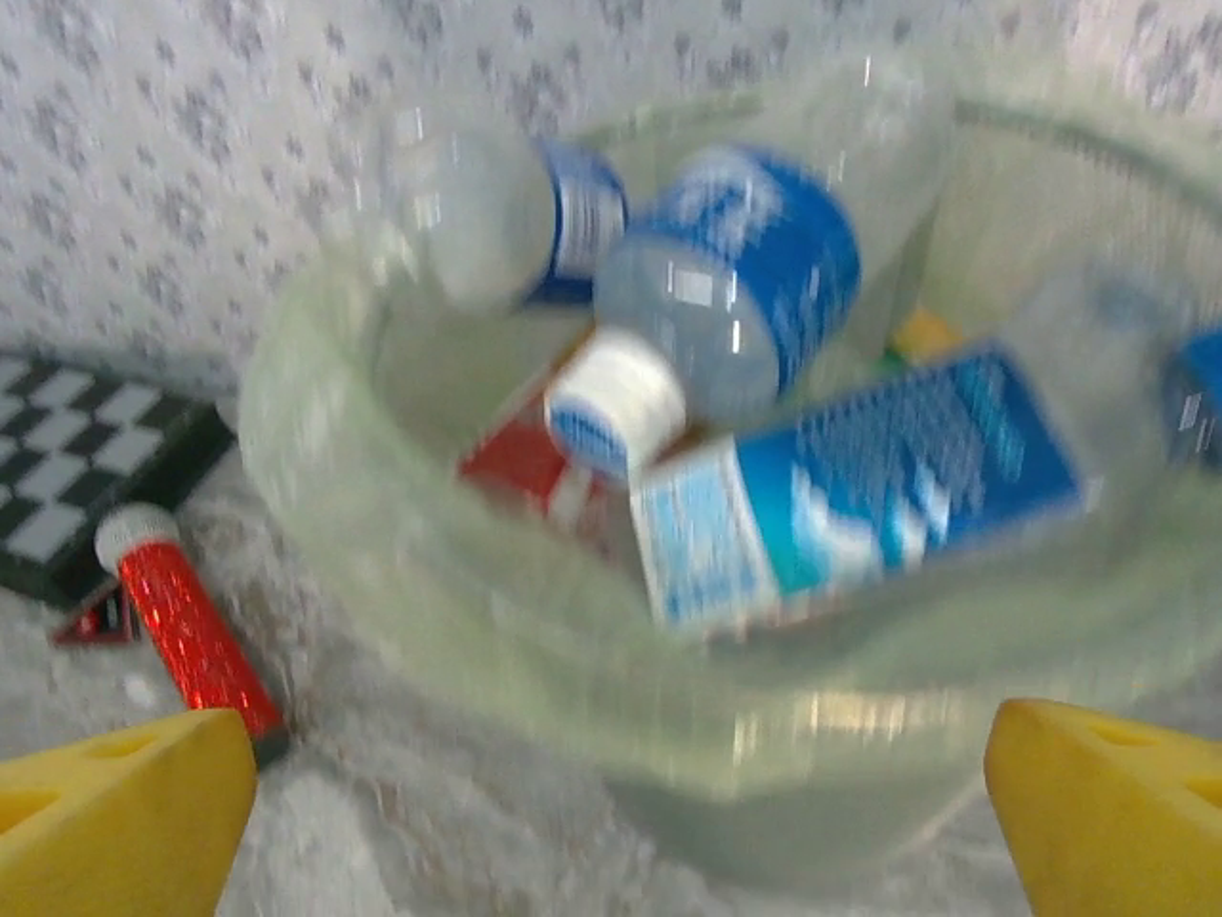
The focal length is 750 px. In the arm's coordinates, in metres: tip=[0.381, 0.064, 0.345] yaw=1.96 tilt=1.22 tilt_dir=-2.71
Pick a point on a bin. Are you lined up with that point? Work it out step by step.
Bin: at (478, 688)
Going straight down, the gripper lands: below the image
Offset right in the image ≈ -0.036 m
Offset up in the image ≈ 0.036 m
Image right, in the arm's axes = (cos(yaw), sin(yaw)) = (cos(1.96), sin(1.96)) = (-0.379, 0.925)
Image up, in the arm's axes = (-sin(yaw), cos(yaw)) = (-0.925, -0.379)
Move = offset right × image right + offset up × image up = -0.036 × (-0.379, 0.925) + 0.036 × (-0.925, -0.379) = (-0.020, -0.047) m
New position = tip + move = (0.381, 0.064) + (-0.020, -0.047) = (0.361, 0.017) m
Distance to move = √((-0.020)² + (-0.047)²) = 0.051 m
Lined up (within 0.02 m)? 0.051 ≥ 0.02, so no
